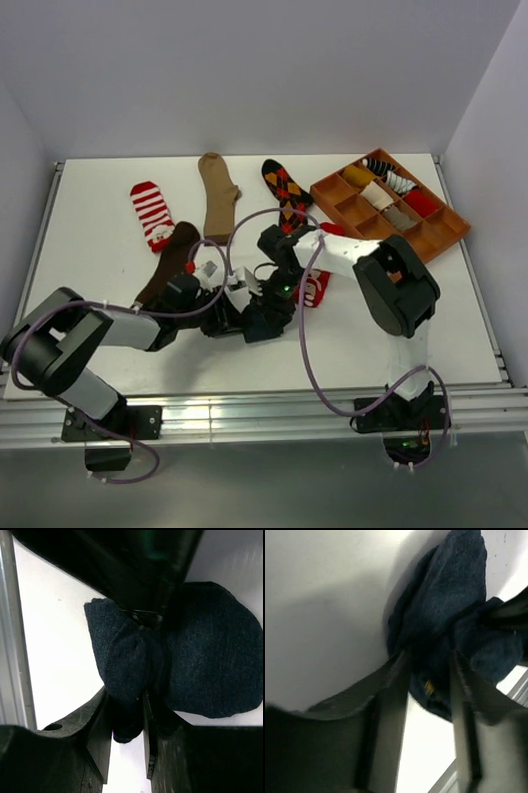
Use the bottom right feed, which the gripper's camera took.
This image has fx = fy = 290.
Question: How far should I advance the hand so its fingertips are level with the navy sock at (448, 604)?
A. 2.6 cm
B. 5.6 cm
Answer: A

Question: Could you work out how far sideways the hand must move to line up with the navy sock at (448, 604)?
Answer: right by 1.0 cm

